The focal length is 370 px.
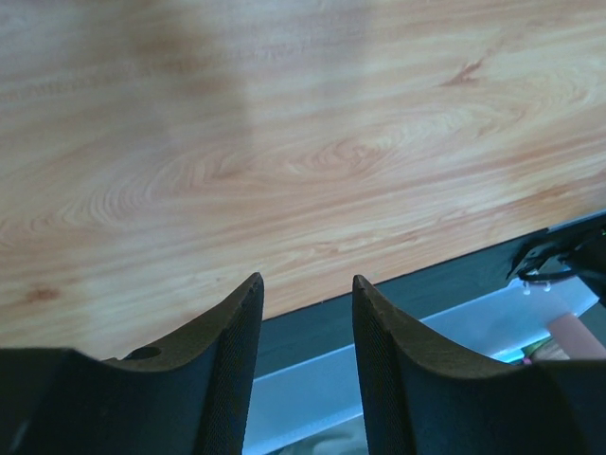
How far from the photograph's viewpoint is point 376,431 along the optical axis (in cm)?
9.3

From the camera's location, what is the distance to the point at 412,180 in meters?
0.25

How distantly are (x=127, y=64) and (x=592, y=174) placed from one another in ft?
1.27

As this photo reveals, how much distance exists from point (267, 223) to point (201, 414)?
170mm

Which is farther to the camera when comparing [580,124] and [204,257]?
[580,124]

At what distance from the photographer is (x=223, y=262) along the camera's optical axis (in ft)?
0.80

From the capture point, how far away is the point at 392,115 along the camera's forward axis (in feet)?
0.65

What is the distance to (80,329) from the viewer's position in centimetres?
24.3

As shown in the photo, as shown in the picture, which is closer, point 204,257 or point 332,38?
point 332,38

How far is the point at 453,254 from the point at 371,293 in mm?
269

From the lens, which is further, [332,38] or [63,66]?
[332,38]

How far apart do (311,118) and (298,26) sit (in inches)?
1.77

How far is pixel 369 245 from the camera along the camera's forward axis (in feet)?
0.96

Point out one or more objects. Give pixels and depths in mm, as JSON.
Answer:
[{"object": "black mat", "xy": [445, 284], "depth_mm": 405}]

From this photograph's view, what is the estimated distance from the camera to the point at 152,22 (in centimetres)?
12.7

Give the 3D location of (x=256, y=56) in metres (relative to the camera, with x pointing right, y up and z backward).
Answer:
(-0.022, 0.071, -0.149)

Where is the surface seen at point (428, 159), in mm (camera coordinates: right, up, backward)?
(77, 45, -238)

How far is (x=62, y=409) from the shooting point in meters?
0.03
